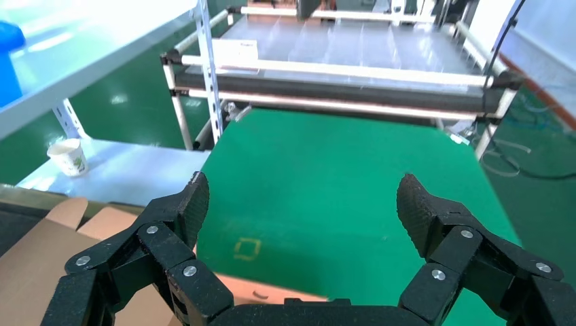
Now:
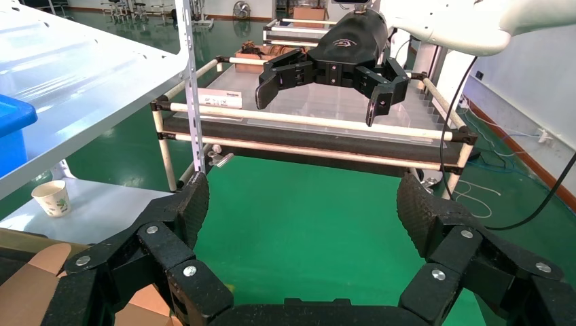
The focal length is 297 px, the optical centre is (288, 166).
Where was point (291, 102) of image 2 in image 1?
[310, 52]
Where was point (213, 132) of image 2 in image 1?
[228, 87]
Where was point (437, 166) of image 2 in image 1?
[473, 116]
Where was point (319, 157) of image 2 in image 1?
[342, 111]
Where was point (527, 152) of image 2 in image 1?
[563, 105]
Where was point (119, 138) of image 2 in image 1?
[131, 102]
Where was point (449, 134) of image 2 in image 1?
[489, 79]
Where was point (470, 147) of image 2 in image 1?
[513, 94]
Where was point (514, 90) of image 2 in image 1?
[554, 36]
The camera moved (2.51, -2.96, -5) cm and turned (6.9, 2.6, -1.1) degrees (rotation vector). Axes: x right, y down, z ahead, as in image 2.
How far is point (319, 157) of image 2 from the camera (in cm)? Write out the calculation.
In image 1: (342, 111)
Lens distortion: small
Corrected for the turn = (342, 111) rotated by (-6.9, -2.6, 1.1) degrees = (328, 149)
Parallax in x = 328 − 319 = 9 px, too small to triangulate
Depth ≈ 101.2 cm
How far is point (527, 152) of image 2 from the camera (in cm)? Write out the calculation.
In image 1: (563, 105)
Lens distortion: small
Corrected for the turn = (563, 105) rotated by (-6.9, -2.6, 1.1) degrees = (536, 148)
Parallax in x = 536 − 527 = 9 px, too small to triangulate
Depth ≈ 224.7 cm
